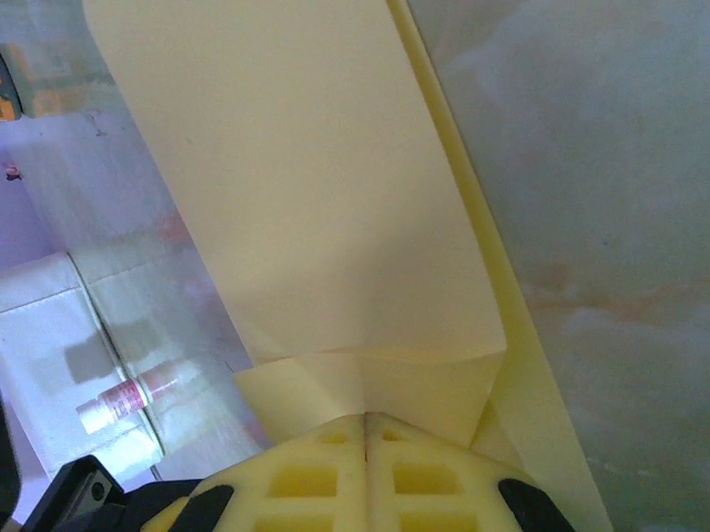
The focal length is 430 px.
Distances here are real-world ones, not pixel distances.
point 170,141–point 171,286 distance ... 8.4cm
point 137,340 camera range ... 30.9cm
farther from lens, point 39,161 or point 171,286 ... point 39,161
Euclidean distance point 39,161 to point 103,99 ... 26.6cm
